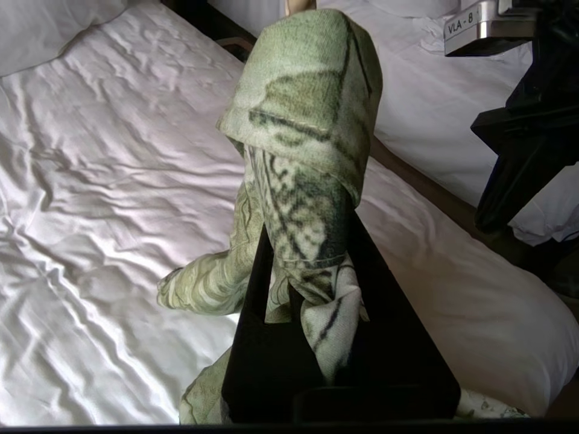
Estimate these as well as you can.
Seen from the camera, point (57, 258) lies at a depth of 499 millimetres.
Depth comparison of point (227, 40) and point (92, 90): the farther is point (227, 40).
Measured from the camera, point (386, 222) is 637 millimetres away.
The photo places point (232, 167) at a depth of 660 millimetres.
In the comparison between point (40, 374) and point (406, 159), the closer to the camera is point (40, 374).
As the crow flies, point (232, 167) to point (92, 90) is 324 millimetres.
